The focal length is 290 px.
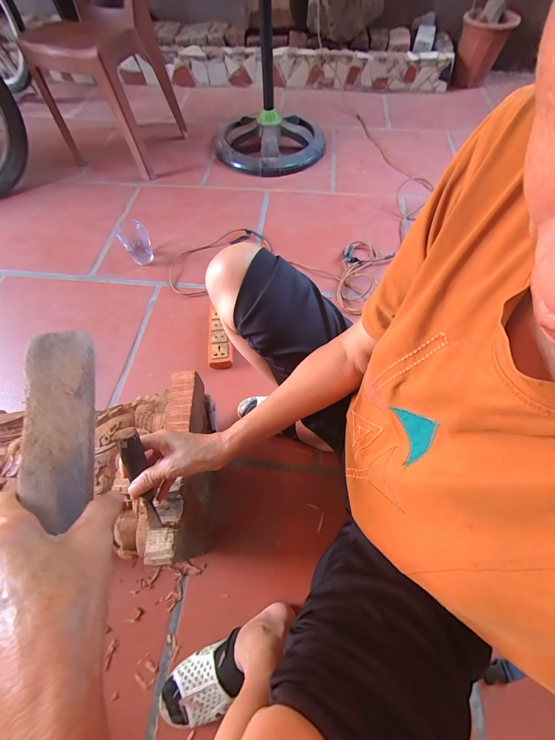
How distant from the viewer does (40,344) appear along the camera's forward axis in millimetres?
266

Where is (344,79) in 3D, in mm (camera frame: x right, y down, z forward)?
(340, -1468, 1458)

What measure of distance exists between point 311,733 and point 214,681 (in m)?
0.383

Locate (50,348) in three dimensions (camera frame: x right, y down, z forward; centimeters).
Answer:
(-20.9, -2.0, 26.6)

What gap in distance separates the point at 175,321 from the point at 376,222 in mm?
778

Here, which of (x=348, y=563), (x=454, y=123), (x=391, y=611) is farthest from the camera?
(x=454, y=123)

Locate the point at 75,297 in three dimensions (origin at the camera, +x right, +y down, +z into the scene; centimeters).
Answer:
(-62.2, -22.4, 88.9)

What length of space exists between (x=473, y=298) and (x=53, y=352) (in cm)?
35.3

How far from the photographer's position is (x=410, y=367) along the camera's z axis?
0.893 ft

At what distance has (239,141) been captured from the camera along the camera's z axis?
3.969 ft

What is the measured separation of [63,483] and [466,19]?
2.385 meters

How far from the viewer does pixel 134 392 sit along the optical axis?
0.746m

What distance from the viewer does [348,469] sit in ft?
1.230

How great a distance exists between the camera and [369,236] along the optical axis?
98.6 cm

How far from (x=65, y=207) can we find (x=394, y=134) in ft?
4.760

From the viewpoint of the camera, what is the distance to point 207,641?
51.2 cm

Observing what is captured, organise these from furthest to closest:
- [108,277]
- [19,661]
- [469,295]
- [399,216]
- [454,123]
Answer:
1. [454,123]
2. [399,216]
3. [108,277]
4. [469,295]
5. [19,661]

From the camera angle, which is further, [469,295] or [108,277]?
[108,277]

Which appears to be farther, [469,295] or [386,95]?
[386,95]

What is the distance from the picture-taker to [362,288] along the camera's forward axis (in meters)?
0.881

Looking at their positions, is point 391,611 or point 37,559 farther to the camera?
point 391,611

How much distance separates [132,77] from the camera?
157.5 cm

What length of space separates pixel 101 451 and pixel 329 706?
0.421 m
